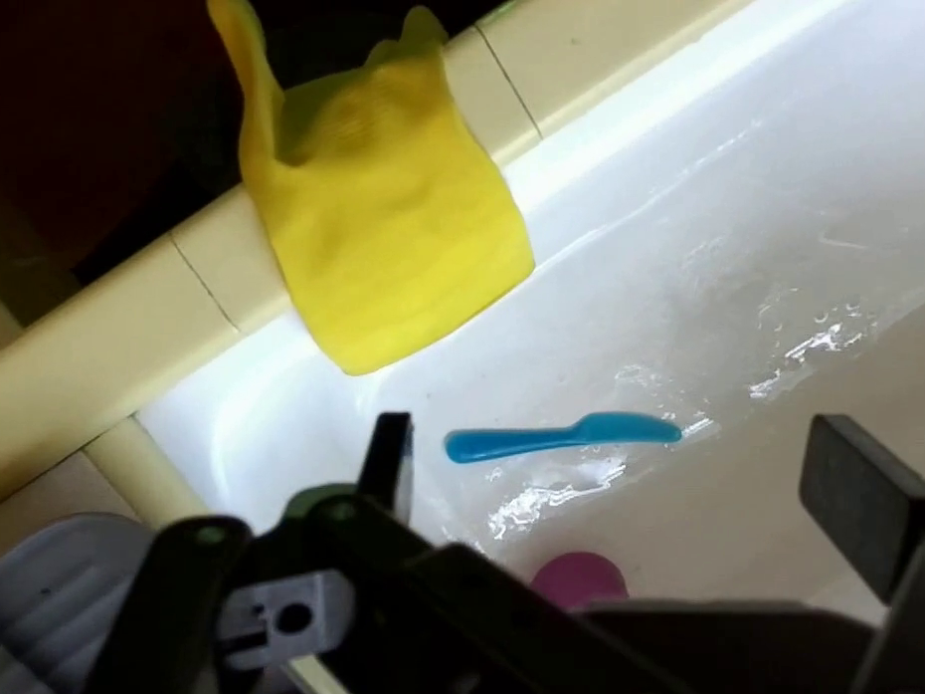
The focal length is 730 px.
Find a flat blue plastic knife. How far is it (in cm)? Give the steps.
Pixel: (561, 436)
Opposite edges: (445, 447), (675, 424)
Size in pixels = √((675 - 445)² + (447 - 424)²) = 231 px
Actual size ≈ 17.2 cm
Depth = focal length × actual size / size in pixels = 730 × 17.2 / 231 = 54.4 cm
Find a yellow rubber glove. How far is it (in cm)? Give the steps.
Pixel: (393, 229)
Opposite edges: (253, 202), (461, 114)
Size in pixels = √((461 - 253)² + (202 - 114)²) = 226 px
Actual size ≈ 9.3 cm
Depth = focal length × actual size / size in pixels = 730 × 9.3 / 226 = 30.0 cm
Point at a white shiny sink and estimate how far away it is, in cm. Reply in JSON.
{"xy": [781, 250], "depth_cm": 51.8}
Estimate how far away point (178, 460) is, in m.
0.363
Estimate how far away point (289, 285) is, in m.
0.313
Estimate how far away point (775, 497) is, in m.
0.559
